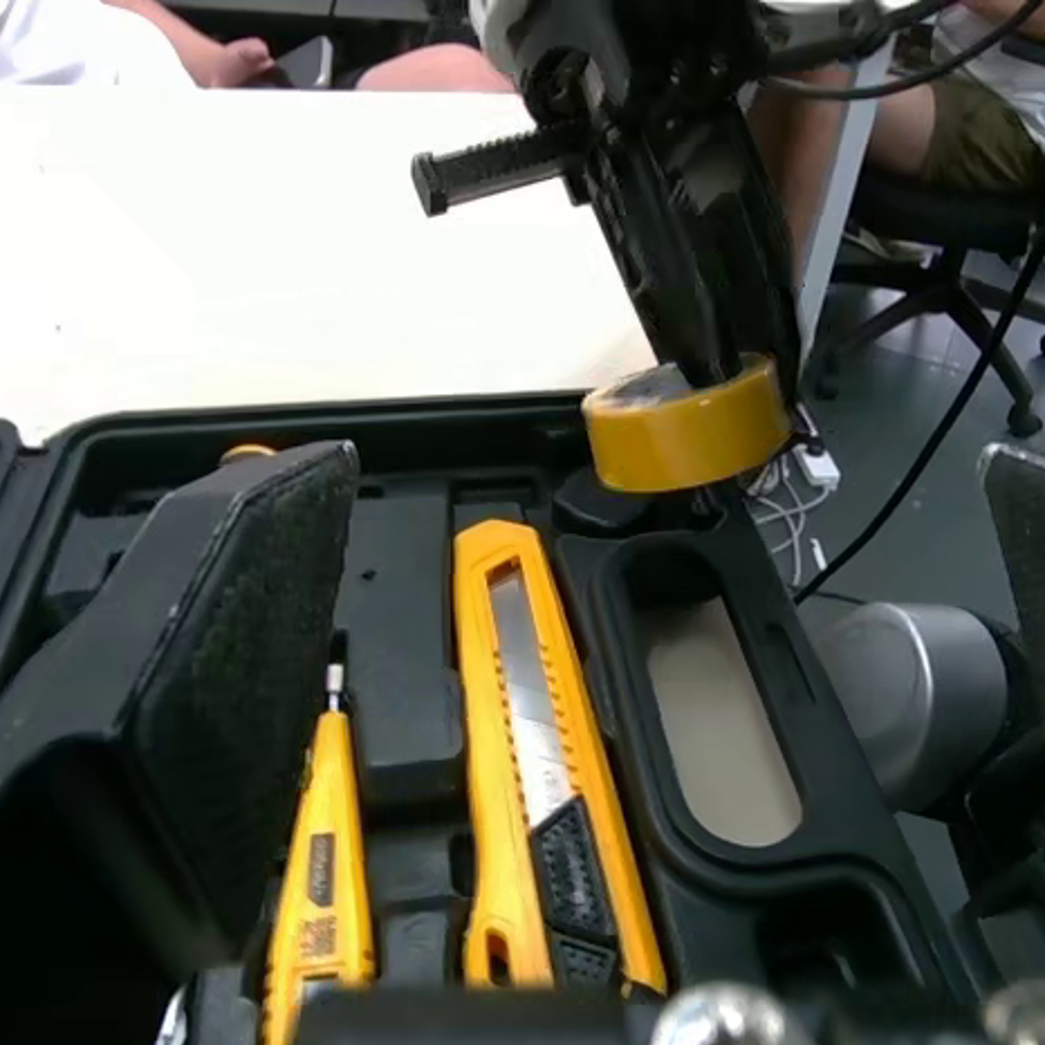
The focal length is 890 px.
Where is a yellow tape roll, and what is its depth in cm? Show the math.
Position in the image: (664, 436)
Edges: (592, 444), (781, 405)
Size in the image = sqrt((781 - 592)^2 + (444 - 405)^2) = 193 px
Actual size: about 4.7 cm
Depth = focal length * actual size / size in the image = 890 * 4.7 / 193 = 21.7 cm
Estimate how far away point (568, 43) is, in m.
0.191
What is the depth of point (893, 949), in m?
0.167
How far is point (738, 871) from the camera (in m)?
0.173
